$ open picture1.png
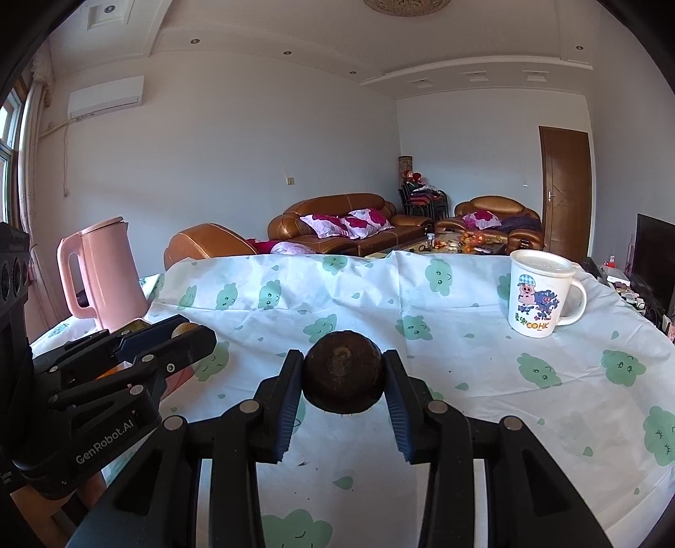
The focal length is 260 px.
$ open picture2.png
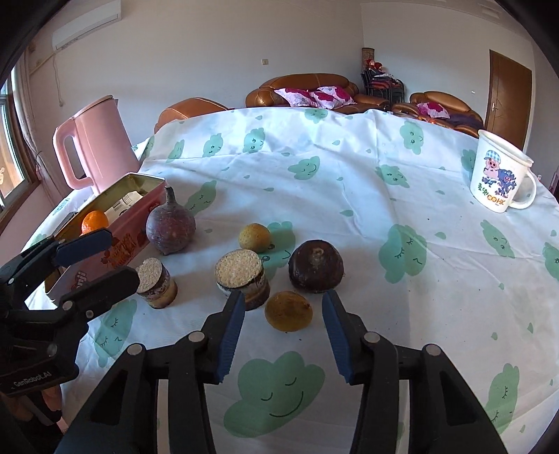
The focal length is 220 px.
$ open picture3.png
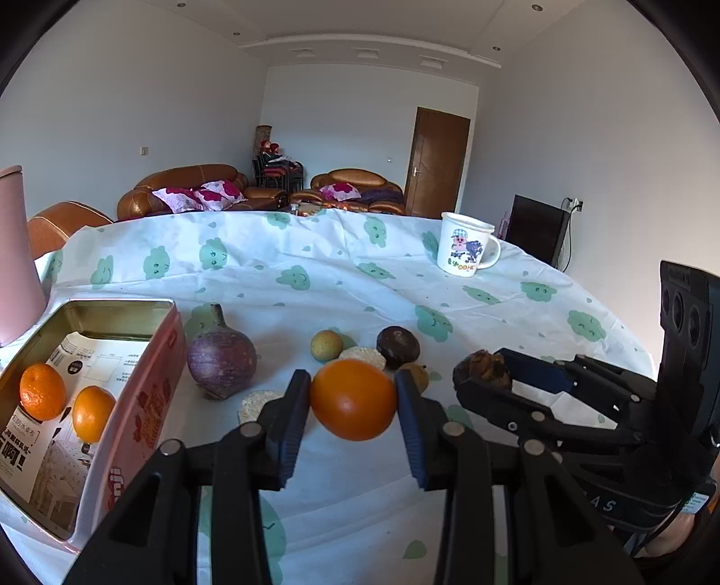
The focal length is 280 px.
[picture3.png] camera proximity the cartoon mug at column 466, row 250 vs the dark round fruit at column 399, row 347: The dark round fruit
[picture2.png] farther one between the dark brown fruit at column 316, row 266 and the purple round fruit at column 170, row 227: The purple round fruit
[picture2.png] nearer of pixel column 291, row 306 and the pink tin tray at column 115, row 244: Pixel column 291, row 306
